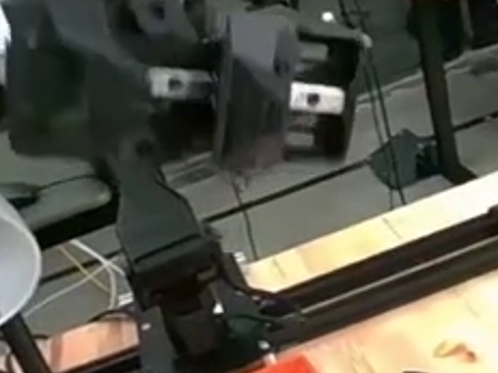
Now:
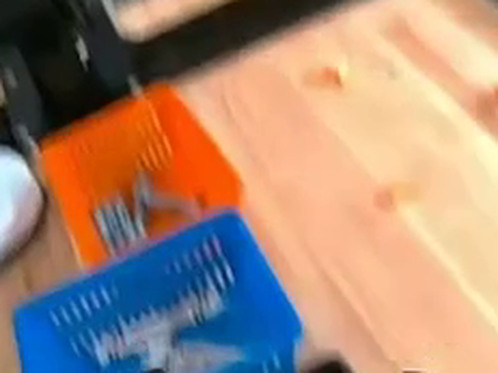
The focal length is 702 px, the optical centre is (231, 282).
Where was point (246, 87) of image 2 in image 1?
[375, 355]
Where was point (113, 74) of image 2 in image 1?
[245, 334]
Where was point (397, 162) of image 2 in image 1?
out of view
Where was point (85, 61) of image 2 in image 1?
[220, 319]
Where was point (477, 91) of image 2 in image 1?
out of view
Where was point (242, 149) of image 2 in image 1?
out of view
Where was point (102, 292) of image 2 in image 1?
out of view
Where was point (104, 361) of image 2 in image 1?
out of view
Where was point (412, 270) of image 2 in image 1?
out of view
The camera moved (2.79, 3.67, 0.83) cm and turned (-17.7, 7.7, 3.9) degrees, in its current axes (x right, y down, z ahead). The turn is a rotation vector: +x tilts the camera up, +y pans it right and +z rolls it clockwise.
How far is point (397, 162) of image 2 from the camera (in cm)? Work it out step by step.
In image 1: out of view, so can't triangulate
Depth by eye ≈ 50.4 cm
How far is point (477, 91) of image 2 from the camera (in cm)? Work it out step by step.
In image 1: out of view, so can't triangulate
Depth by eye ≈ 52.8 cm
